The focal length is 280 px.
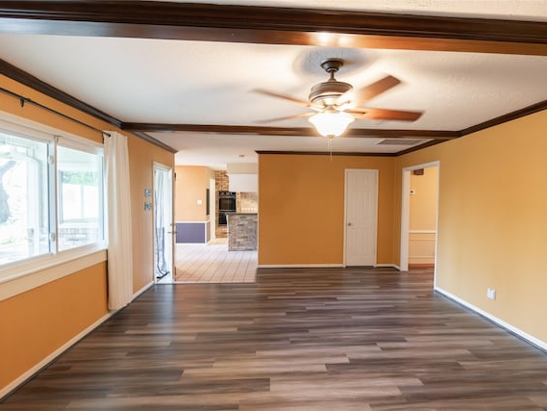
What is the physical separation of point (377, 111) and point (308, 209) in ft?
12.7

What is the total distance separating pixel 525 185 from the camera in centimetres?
293

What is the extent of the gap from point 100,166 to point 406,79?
11.5 ft

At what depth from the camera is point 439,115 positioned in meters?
3.22

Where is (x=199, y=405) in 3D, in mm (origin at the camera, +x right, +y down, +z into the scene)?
(-537, 1464, 2075)

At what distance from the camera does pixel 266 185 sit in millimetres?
5963

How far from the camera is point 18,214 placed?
2433 mm

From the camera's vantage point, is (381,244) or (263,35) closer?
(263,35)

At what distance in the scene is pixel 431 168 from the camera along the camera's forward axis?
6.11 m

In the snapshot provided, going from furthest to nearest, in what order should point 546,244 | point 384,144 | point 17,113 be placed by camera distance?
1. point 384,144
2. point 546,244
3. point 17,113

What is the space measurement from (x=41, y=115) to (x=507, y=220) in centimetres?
488

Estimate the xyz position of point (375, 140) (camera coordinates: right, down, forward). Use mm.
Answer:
(1721, -1098, 4626)

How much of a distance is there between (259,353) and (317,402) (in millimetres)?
817

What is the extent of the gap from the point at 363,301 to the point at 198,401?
2.73 m

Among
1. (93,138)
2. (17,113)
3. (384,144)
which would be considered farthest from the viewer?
(384,144)

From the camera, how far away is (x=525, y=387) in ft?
7.15

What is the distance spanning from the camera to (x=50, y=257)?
2692 mm

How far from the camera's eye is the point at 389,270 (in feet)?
18.9

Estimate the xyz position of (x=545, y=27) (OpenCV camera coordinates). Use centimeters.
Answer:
(149, -97, 146)

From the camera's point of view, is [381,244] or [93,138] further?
[381,244]

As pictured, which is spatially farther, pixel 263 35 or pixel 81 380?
pixel 81 380

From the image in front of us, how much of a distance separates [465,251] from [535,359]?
1576 millimetres

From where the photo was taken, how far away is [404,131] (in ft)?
13.0
